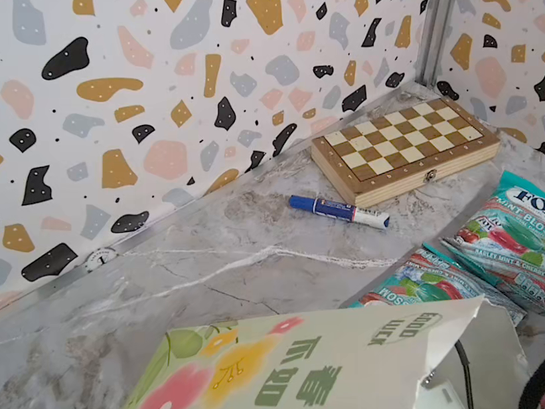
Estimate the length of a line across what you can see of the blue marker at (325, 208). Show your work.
Actual span ≈ 12.9 cm
Edges: (289, 200), (388, 222)
Span in pixels = √((388 - 289)² + (222 - 200)²) = 101 px
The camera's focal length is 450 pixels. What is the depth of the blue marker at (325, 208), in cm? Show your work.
Distance = focal length × actual span / span in pixels = 450 × 12.9 / 101 = 57.5 cm
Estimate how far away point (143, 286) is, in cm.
50.4
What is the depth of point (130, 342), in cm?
46.0
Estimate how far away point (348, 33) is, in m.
0.646
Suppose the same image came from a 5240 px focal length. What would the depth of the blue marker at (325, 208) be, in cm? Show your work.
Distance = focal length × actual span / span in pixels = 5240 × 12.9 / 101 = 669.3 cm
